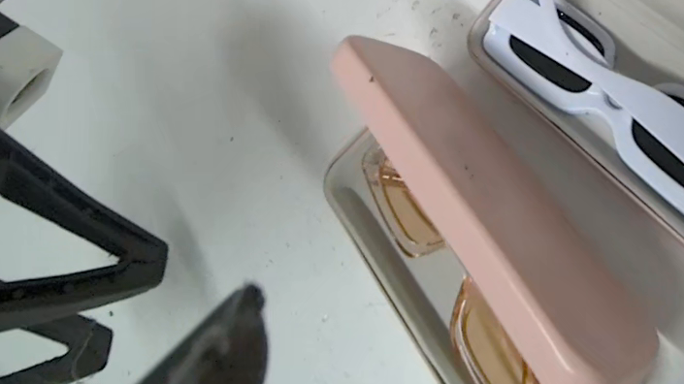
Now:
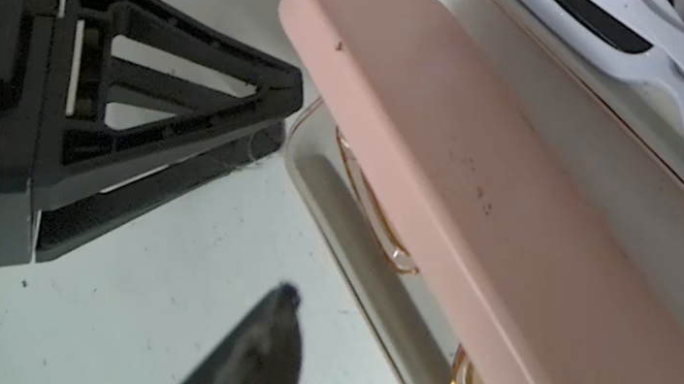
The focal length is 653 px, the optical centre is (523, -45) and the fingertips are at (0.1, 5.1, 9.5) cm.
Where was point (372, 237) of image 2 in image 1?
[388, 242]
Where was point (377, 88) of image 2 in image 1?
[404, 114]
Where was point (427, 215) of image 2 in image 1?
[451, 202]
